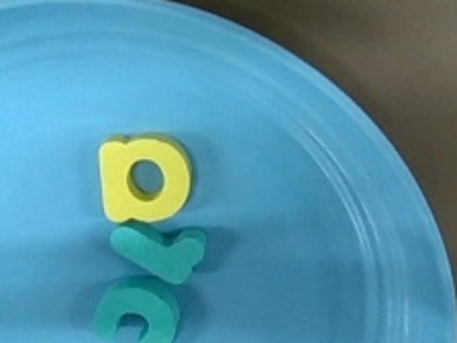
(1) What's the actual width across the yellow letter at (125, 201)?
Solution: About 25 millimetres.
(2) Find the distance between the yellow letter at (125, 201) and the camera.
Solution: About 220 millimetres.
